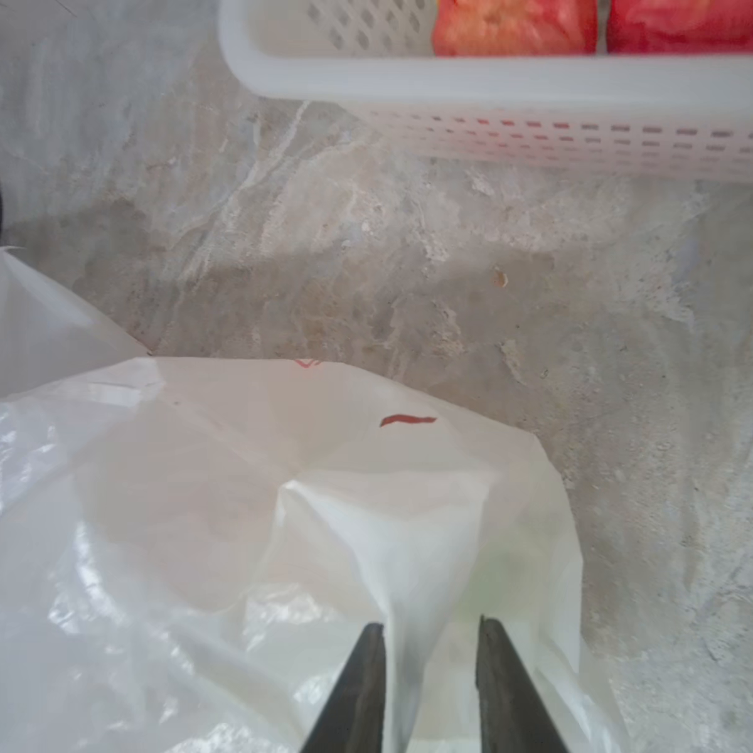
> relative position of the red apple near (479, 27) wrt fingertips in gripper coords
Head 0.016 metres to the right, 0.134 metres up and 0.153 metres forward.
